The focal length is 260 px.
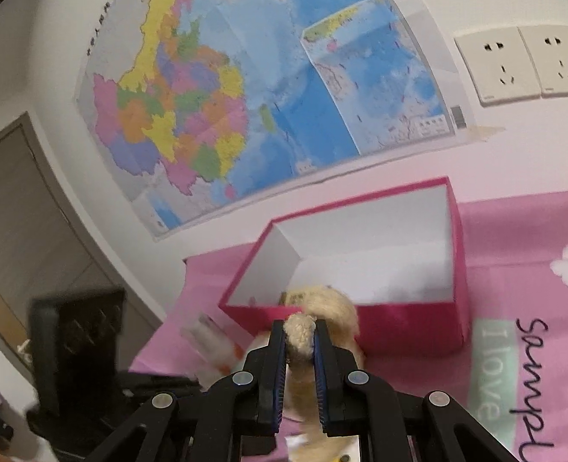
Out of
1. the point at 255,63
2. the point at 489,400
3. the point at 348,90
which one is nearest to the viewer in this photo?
the point at 489,400

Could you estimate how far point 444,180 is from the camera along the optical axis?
10.20 inches

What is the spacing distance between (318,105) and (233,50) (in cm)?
16.0

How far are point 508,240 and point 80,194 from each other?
1.675 m

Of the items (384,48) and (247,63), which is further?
(247,63)

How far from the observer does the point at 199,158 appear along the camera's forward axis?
1.632 feet

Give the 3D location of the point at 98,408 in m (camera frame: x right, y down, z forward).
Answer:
(-0.120, 0.105, 0.104)

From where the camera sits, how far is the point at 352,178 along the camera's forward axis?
367 mm

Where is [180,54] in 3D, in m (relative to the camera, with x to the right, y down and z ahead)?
(-0.185, -0.315, 0.364)

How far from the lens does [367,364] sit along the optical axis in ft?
0.790

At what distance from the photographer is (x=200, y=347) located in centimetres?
27.6

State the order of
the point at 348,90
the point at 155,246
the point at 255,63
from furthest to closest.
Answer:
the point at 155,246 → the point at 255,63 → the point at 348,90

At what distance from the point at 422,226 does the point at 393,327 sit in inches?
6.84

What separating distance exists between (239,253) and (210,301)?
127 mm

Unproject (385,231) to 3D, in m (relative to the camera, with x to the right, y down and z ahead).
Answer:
(0.141, -0.001, 0.349)

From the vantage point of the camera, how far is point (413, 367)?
8.17 inches

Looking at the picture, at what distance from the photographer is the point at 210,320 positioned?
0.287 meters

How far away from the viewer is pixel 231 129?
41.7cm

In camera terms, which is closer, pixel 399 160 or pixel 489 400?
pixel 489 400

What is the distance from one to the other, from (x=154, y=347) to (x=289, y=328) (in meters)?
0.549

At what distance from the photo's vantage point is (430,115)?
0.257 metres

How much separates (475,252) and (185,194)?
593 mm
